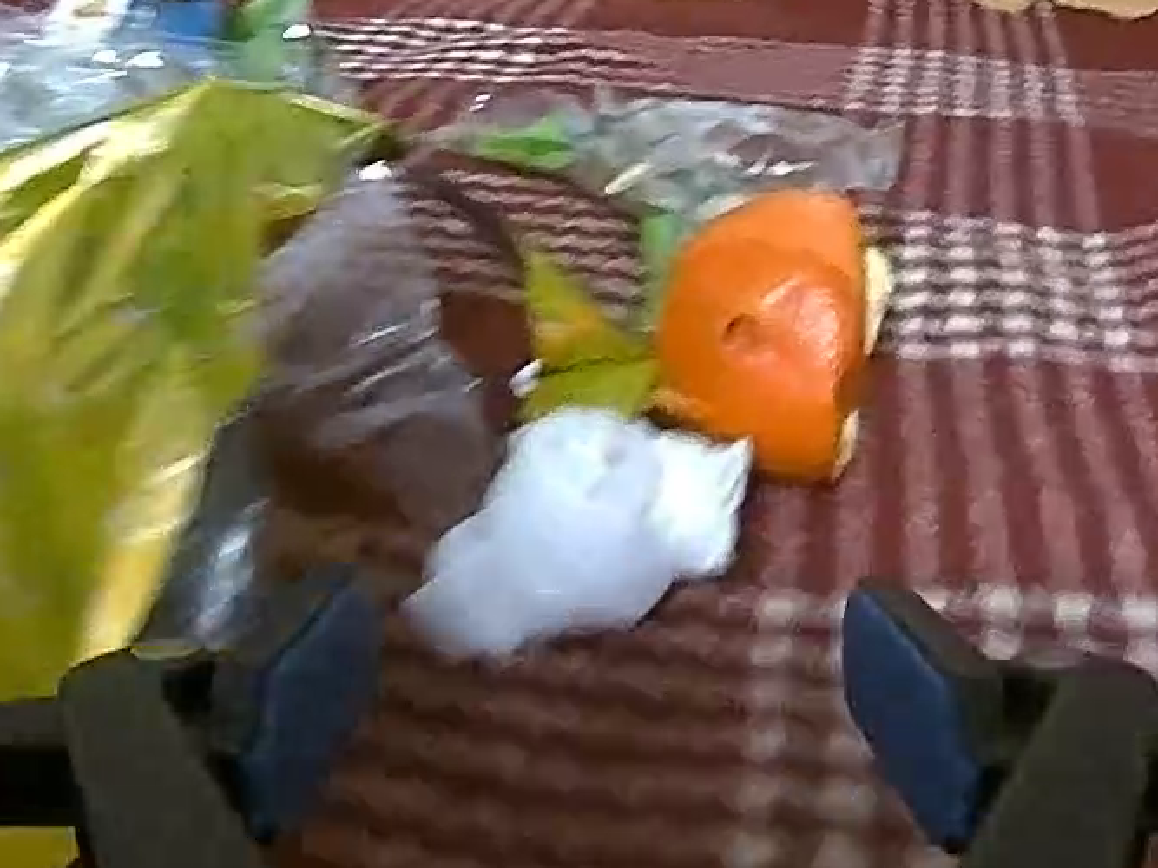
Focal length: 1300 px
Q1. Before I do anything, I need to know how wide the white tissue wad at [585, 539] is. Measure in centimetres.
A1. Something like 4.1 centimetres.

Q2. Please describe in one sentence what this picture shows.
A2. A gripper is positioned over a dark red checked cloth on which lie a crumpled white wad, a piece of orange peel and several plastic wrappers.

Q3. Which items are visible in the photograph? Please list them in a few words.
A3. Orange peel, white wad, plastic wrappers, checked cloth, gripper jaws

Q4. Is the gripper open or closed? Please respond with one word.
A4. Open

